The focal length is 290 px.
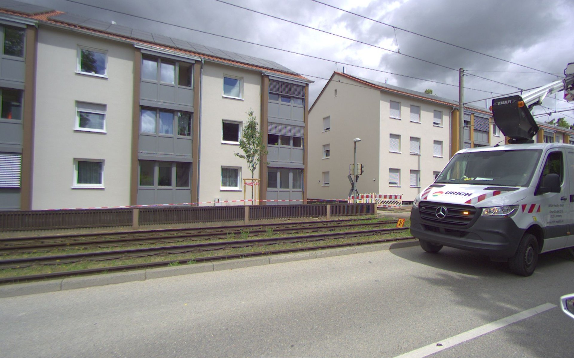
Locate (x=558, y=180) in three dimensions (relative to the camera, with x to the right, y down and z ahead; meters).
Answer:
(5.03, 0.00, 5.49)

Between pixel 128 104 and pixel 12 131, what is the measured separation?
182 inches

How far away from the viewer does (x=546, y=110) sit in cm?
1768

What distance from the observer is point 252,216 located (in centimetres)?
1206

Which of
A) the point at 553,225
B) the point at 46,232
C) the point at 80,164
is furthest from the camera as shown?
the point at 80,164

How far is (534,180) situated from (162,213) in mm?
10247

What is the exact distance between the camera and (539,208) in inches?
198

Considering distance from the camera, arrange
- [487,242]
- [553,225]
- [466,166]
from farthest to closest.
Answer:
[466,166] → [553,225] → [487,242]

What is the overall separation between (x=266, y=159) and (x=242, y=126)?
3.50m

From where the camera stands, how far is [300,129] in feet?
62.5

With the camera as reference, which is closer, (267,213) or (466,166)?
(466,166)

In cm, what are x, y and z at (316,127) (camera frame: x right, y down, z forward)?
(284, -539, 3061)

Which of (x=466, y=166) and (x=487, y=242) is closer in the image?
(x=487, y=242)

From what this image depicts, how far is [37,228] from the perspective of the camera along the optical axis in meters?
8.82

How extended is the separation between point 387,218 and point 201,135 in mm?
10697

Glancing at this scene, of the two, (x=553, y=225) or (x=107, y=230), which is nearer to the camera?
(x=553, y=225)

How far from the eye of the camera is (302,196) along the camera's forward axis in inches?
749

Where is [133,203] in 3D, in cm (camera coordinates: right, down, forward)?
(-632, 88, 1191)

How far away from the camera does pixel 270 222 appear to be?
37.6 feet

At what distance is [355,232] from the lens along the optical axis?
9412 millimetres

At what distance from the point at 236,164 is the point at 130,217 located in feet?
27.7

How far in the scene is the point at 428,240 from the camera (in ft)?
17.8

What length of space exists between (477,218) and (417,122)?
22231mm
